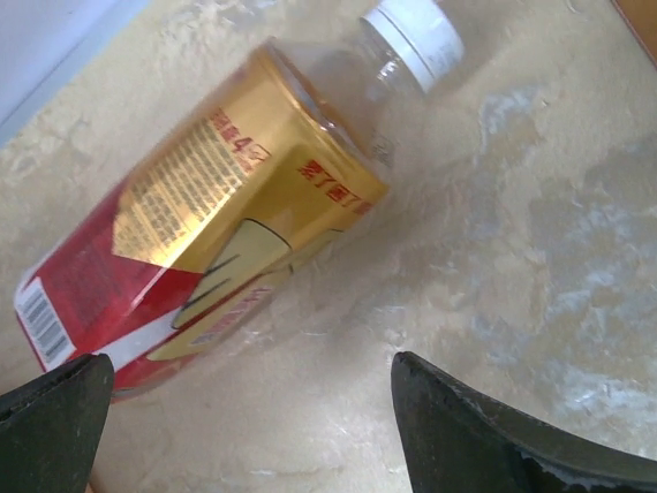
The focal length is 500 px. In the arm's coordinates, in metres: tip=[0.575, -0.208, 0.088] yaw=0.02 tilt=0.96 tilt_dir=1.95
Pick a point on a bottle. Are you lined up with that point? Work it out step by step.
Bottle: at (265, 173)
Going straight down, the gripper lands at: (326, 344)
Gap right in the picture ≈ 0.006 m, after correcting for the viewing angle (in raw pixels, the point is left of the landing spot)
Gap up in the picture ≈ 0.056 m
Picture right, in the arm's axes = (cos(yaw), sin(yaw)) = (cos(0.02), sin(0.02)) = (1.000, 0.020)
Picture up, in the arm's axes = (-sin(yaw), cos(yaw)) = (-0.020, 1.000)
Move = gap right * picture right + gap up * picture up = 0.006 * (1.000, 0.020) + 0.056 * (-0.020, 1.000) = (0.005, 0.056) m
Goal = tip + move = (0.575, -0.208) + (0.005, 0.056) = (0.580, -0.152) m
Distance to move = sqrt(0.005^2 + 0.056^2) = 0.056 m
Lined up (within 0.02 m)? 0.056 >= 0.02, so no
